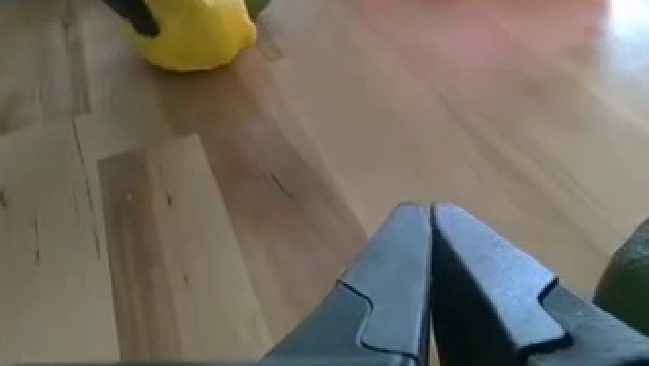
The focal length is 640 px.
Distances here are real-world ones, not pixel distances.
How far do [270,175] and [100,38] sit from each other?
0.581ft

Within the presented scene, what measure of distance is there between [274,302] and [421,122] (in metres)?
0.115

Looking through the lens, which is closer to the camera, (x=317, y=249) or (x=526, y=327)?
(x=526, y=327)

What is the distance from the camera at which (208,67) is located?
332 mm

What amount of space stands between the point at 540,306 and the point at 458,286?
0.014 meters

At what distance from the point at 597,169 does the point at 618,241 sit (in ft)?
0.134

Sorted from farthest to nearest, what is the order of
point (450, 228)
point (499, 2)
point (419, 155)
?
1. point (499, 2)
2. point (419, 155)
3. point (450, 228)

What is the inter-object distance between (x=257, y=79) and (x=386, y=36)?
80 millimetres

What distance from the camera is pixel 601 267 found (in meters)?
0.214

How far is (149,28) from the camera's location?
12.11 inches

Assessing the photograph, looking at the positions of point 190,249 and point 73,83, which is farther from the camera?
point 73,83

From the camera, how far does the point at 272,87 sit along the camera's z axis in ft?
1.053

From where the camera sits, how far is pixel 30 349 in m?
0.211

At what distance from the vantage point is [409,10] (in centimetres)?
37.9

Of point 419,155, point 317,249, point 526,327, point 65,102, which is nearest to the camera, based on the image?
point 526,327

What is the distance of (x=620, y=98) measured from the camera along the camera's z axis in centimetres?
28.8

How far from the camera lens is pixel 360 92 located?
311mm

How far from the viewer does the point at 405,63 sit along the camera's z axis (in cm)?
32.9

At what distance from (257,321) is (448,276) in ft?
0.445

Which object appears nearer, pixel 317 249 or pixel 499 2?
pixel 317 249

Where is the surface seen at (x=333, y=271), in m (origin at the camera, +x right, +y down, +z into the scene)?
(0.004, 0.030, 0.224)

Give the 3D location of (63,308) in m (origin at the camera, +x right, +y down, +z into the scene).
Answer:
(-0.086, 0.041, 0.222)

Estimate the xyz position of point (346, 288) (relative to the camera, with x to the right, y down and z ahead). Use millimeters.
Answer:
(3, 12, 74)
